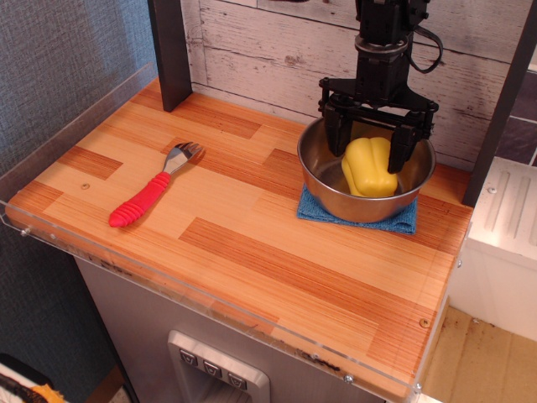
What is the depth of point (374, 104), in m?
0.411
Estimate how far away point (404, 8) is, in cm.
36.9
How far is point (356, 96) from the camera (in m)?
0.419
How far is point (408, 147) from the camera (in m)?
0.416
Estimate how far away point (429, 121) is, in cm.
40.6
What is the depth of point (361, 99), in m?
0.416
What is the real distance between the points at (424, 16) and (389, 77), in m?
0.053
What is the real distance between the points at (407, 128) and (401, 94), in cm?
3.0
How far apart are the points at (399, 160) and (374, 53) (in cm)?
9.6
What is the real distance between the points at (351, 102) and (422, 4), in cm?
10.0
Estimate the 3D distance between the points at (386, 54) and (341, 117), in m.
0.078
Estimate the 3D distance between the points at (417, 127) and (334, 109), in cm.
7.1
